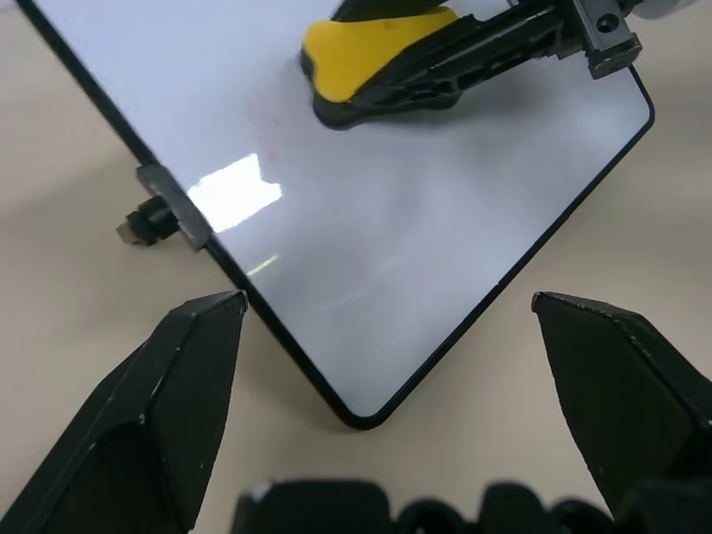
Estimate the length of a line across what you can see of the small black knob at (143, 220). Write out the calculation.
Actual size ≈ 1.1 cm
Endpoints: (136, 208), (156, 241)
Size in pixels = √((156 - 136)² + (241 - 208)²) = 39 px
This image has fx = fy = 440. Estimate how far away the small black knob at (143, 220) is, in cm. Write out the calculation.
Depth = focal length · actual size / size in pixels = 440 · 1.1 / 39 = 12.4 cm
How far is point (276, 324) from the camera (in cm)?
14.6
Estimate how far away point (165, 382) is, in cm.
6.4
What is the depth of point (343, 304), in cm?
15.7
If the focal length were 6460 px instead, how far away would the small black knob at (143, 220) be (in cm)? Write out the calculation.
Depth = focal length · actual size / size in pixels = 6460 · 1.1 / 39 = 182.2 cm
